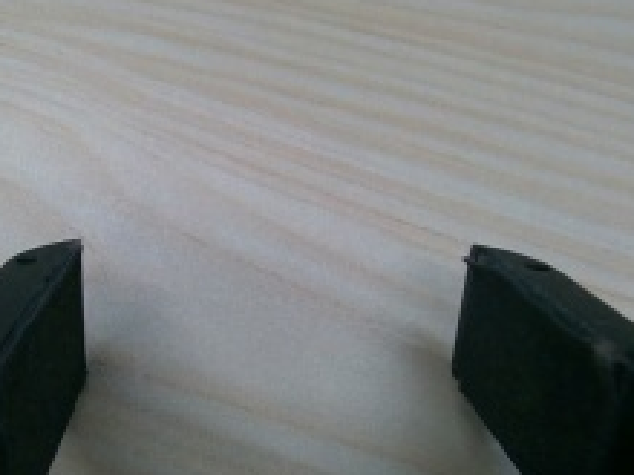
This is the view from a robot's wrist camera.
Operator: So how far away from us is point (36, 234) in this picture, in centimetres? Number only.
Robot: 11.2
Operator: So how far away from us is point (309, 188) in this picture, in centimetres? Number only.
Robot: 12.7
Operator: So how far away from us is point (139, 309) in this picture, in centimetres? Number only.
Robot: 10.8
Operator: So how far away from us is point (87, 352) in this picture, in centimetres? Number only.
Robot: 10.2
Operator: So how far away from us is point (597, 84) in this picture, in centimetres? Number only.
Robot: 15.4
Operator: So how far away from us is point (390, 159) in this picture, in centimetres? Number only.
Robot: 13.4
